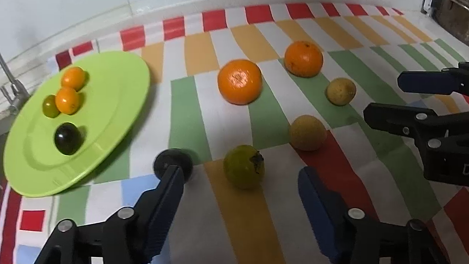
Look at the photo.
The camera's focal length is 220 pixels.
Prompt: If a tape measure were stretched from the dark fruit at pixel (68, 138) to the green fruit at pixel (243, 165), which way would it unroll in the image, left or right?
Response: Right.

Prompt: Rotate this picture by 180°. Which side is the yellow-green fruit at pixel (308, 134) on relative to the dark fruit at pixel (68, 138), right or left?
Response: Left.

